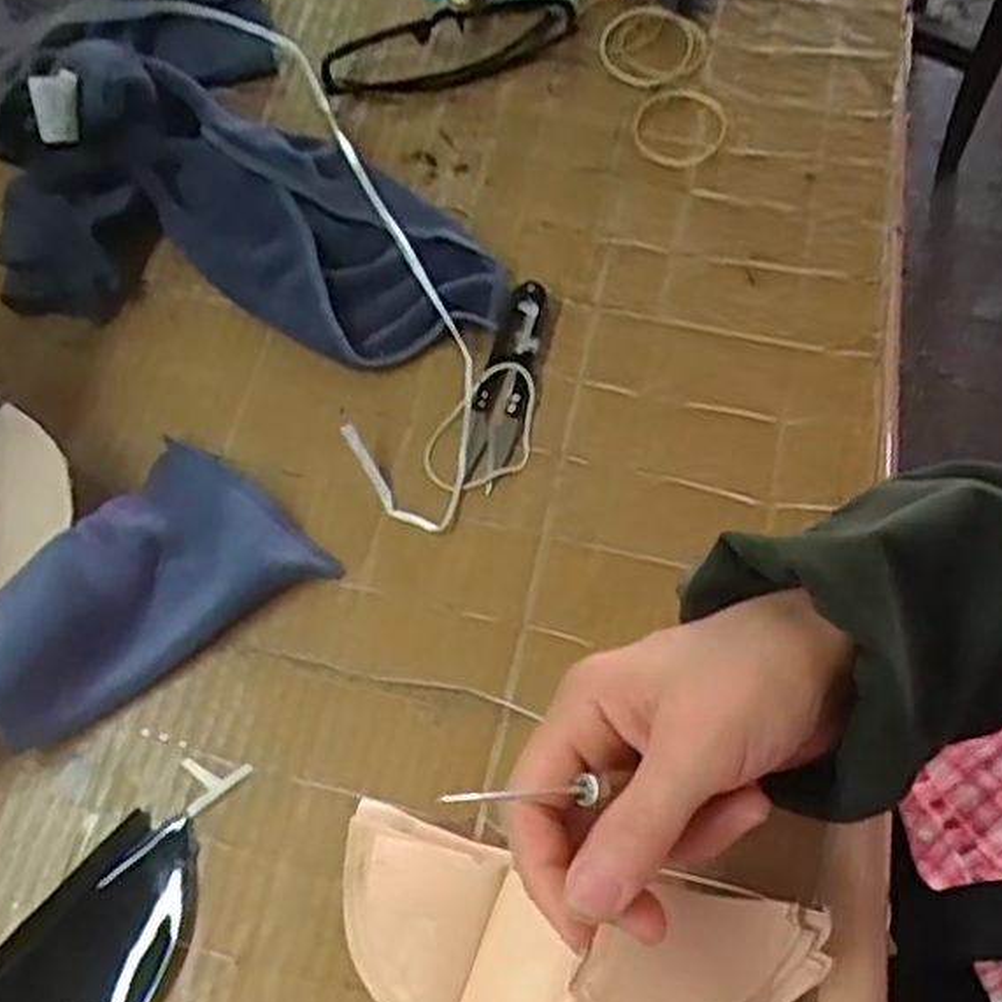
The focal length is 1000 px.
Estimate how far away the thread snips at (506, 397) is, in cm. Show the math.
Edge pixels: (521, 283), (491, 485)
True size ≈ 9.2 cm
Size in the image = √((521 − 491)² + (485 − 283)²) = 204 px
Distance = focal length × true size ÷ size in the image = 1000 × 9.2 ÷ 204 = 45.1 cm
